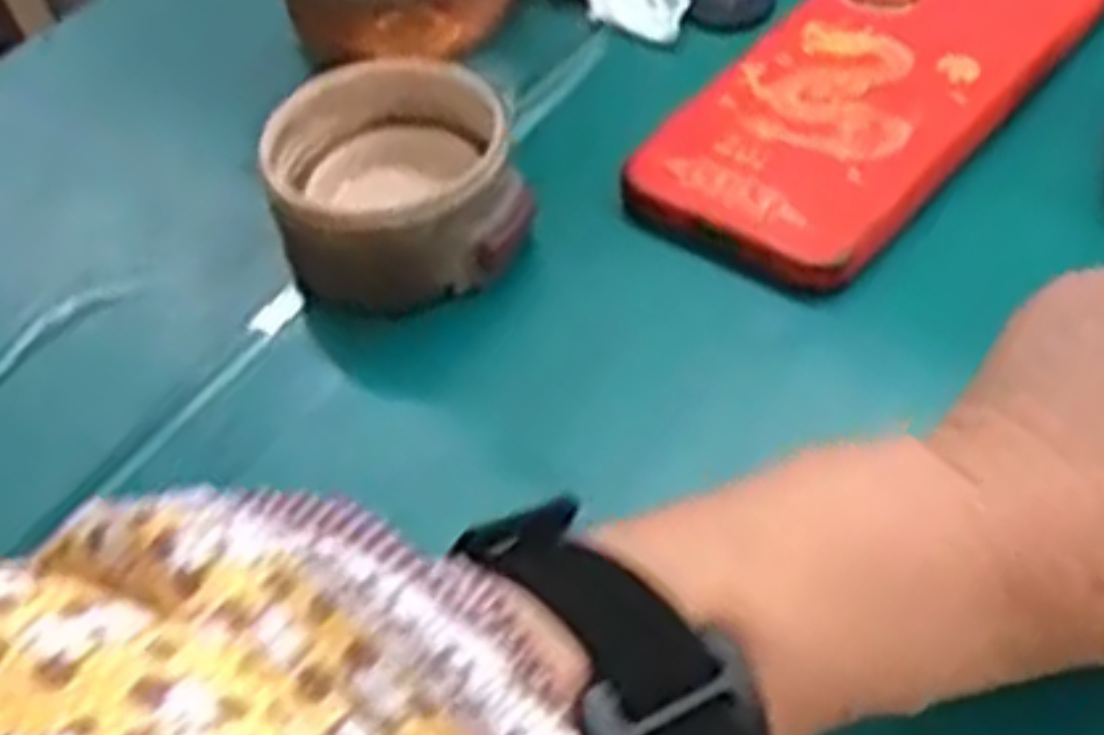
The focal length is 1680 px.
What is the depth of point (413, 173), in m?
0.448
